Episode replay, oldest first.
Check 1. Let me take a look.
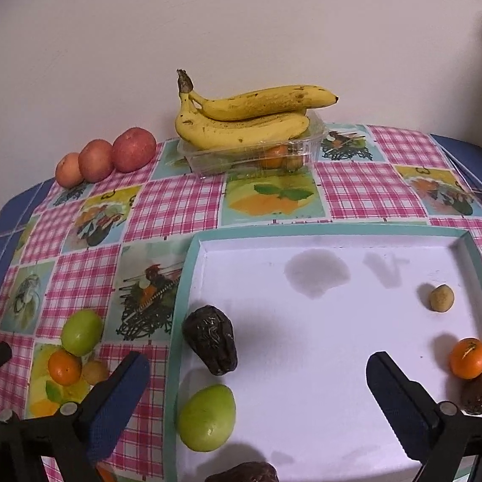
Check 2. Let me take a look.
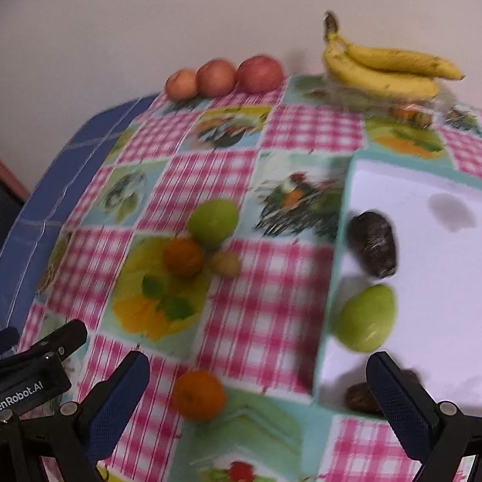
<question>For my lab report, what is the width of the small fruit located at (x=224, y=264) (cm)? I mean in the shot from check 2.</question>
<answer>2.7cm.</answer>
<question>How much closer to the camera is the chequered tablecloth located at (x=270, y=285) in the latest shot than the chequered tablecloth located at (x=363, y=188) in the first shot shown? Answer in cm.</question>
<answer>6.7cm.</answer>
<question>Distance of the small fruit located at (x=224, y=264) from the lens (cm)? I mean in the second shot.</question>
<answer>20.9cm.</answer>
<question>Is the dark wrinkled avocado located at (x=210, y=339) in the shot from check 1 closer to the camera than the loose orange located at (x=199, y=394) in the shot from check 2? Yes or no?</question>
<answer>No.</answer>
